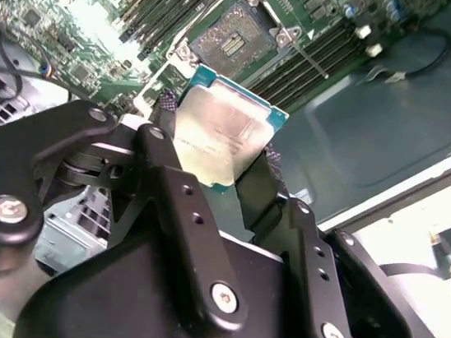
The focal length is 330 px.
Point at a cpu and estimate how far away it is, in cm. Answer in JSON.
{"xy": [231, 125], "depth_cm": 14.0}
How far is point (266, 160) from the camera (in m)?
0.14
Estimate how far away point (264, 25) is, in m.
0.27
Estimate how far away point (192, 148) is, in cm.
14.6
